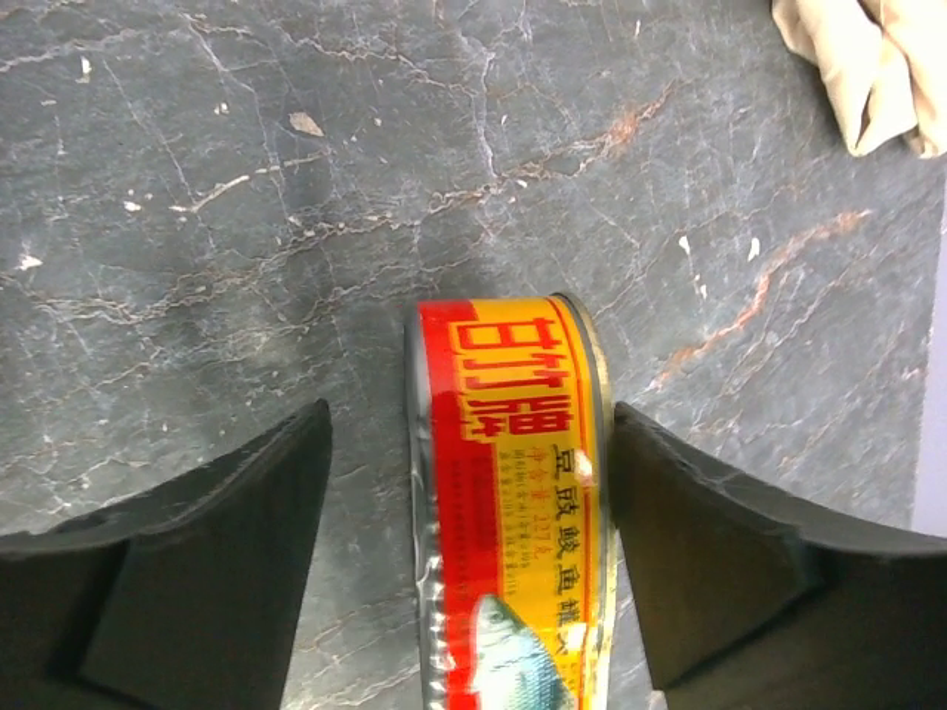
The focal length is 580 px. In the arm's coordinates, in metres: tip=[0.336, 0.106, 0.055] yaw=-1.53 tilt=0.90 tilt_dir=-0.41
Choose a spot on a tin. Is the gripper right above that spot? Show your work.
Tin: pixel (508, 407)
Spot straight below the gripper: (466, 421)
Error right in the image ≈ -0.007 m (as if seen from straight overhead; perspective puts the point's pixel right of the landing spot)
Error up in the image ≈ 0.009 m
Image right, in the arm's axes = (cos(yaw), sin(yaw)) = (cos(-1.53), sin(-1.53)) = (0.041, -0.999)
Image up, in the arm's axes = (-sin(yaw), cos(yaw)) = (0.999, 0.041)
Move = error right * image right + error up * image up = -0.007 * (0.041, -0.999) + 0.009 * (0.999, 0.041) = (0.009, 0.007) m
Goal = tip + move = (0.336, 0.106) + (0.009, 0.007) = (0.345, 0.113) m
Length of the move = sqrt(0.009^2 + 0.007^2) = 0.011 m
Lined up (within 0.02 m)? 0.011 < 0.02, so yes
